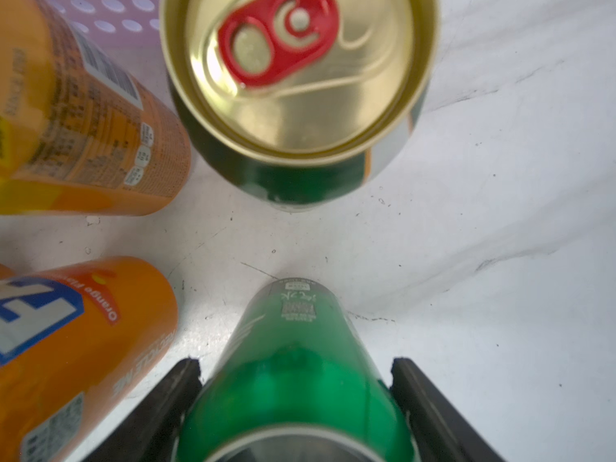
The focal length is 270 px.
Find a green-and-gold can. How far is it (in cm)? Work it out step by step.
Position in the image: (299, 57)
Opposite edges: (171, 90), (425, 90)
Apparent span = 425 - 171 = 254 px
Physical span ≈ 5.2 cm
Distance from the camera = focal length × physical span / apparent span = 270 × 5.2 / 254 = 5.5 cm
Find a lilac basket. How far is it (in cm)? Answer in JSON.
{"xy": [108, 3], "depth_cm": 13.2}
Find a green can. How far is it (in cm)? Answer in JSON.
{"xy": [296, 399], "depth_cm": 6.0}
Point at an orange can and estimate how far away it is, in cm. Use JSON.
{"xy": [35, 348], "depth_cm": 8.0}
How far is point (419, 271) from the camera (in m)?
0.169
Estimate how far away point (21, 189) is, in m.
0.075
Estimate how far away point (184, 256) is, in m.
0.170
